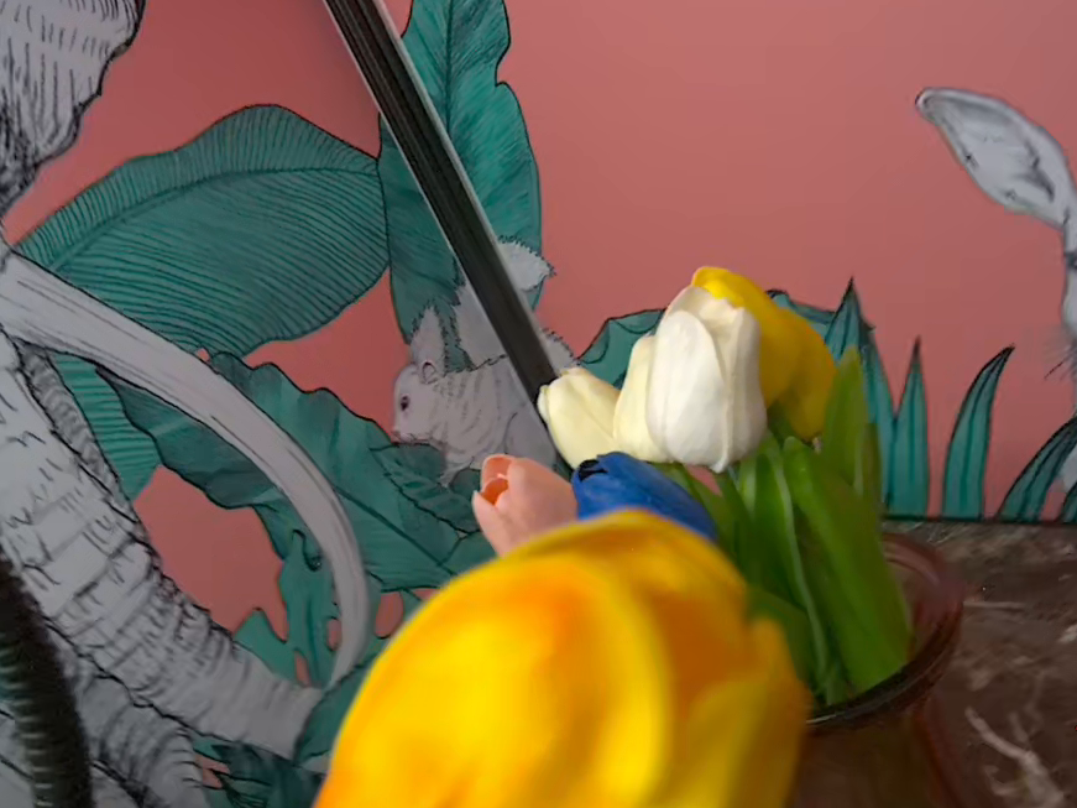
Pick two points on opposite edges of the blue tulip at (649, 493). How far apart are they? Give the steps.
Physical size ≈ 3.7 cm
Edge pixels: (574, 481), (701, 502)
Size in the image = sqrt((701 - 574)^2 + (502 - 481)^2) = 129 px
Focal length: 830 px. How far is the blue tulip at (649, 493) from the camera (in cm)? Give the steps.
Distance from the camera = focal length * physical size / size in the image = 830 * 3.7 / 129 = 23.8 cm
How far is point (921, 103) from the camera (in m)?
0.533
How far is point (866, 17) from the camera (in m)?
0.529
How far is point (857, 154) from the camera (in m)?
0.578
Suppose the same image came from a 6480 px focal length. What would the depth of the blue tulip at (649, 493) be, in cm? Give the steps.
Distance from the camera = focal length * physical size / size in the image = 6480 * 3.7 / 129 = 185.9 cm
